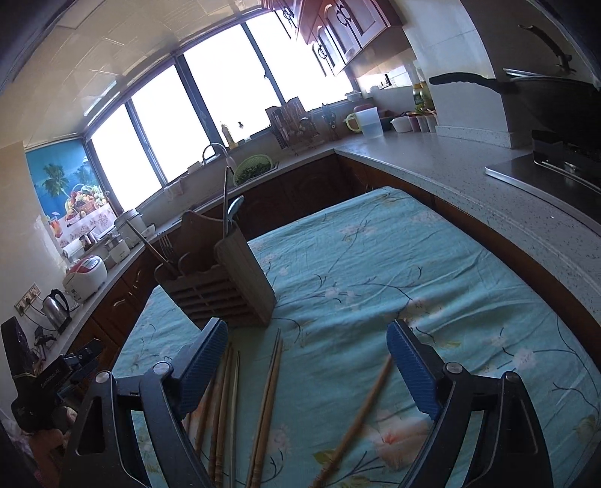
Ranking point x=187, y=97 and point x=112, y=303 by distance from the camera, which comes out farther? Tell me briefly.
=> Point x=187, y=97 is further away.
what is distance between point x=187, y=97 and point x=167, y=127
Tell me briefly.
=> Around 29.9 cm, point to point.
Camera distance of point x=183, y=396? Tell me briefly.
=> Looks like 6.1 cm.
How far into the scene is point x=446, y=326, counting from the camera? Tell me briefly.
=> It's 18.8 cm away.
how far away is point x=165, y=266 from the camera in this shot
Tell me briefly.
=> The camera is 30.2 cm from point x=165, y=266.
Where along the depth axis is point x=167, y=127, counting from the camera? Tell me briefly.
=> 143.2 cm or so.
